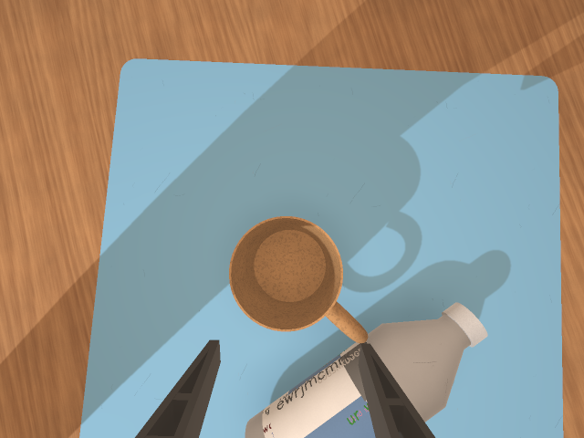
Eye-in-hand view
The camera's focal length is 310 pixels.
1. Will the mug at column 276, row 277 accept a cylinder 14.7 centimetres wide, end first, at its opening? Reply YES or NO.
NO.
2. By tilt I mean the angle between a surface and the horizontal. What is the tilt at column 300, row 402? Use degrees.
63 deg.
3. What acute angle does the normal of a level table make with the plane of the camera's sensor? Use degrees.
85 deg.
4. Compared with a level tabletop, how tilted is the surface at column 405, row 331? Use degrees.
68 deg.
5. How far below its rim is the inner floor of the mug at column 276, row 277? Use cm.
7.7 centimetres.
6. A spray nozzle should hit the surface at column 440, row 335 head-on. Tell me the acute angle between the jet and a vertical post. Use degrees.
45 deg.
